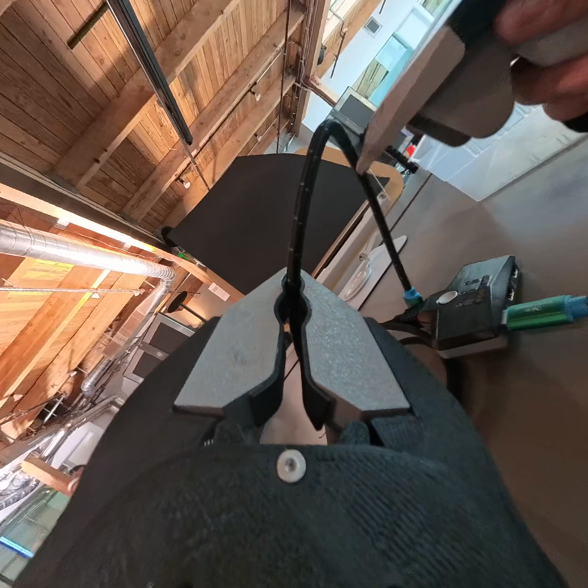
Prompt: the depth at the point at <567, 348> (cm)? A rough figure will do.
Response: 13

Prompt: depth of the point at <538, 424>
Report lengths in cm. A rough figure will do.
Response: 12

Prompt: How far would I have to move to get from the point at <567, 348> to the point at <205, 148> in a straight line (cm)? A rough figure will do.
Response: 566

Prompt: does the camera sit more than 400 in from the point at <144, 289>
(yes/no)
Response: no

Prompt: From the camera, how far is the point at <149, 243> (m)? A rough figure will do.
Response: 3.46

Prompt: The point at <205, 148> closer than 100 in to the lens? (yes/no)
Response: no

